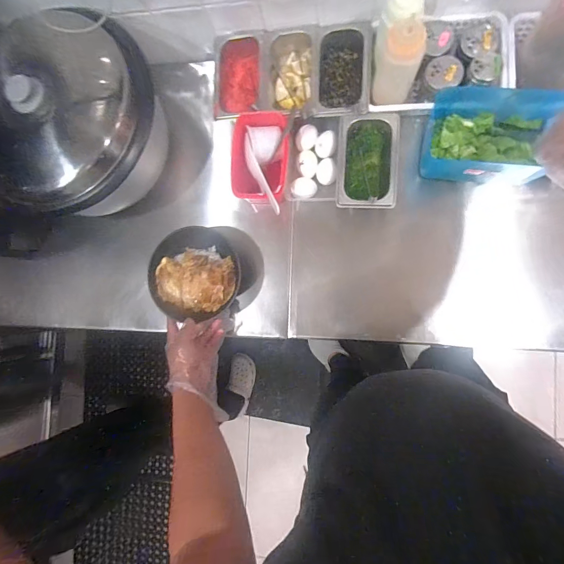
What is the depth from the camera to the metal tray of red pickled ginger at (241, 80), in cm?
67.8
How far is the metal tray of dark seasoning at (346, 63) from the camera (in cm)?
65.1
